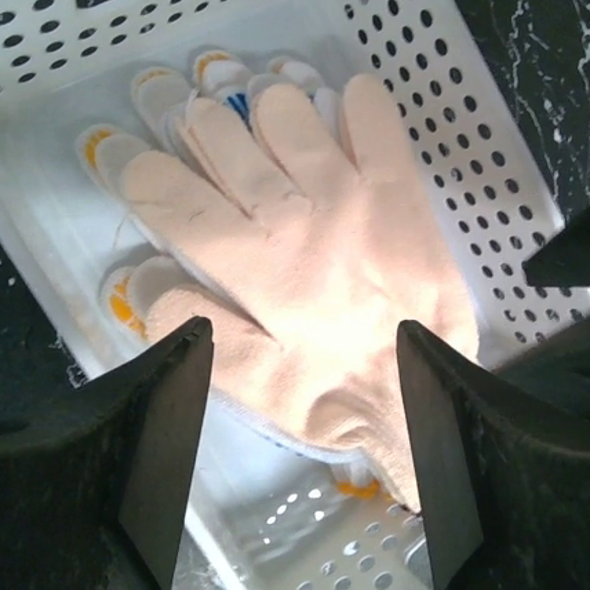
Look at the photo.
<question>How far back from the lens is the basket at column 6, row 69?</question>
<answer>About 21.7 cm.</answer>
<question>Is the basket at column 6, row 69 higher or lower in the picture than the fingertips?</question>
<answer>In the picture, the basket at column 6, row 69 appears higher than the fingertips.</answer>
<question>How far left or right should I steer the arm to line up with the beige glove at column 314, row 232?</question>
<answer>Something like 0.4 cm to the right.</answer>
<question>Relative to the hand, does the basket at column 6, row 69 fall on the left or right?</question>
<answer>left</answer>
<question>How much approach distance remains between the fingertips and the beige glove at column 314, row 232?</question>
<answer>Something like 8.3 cm.</answer>
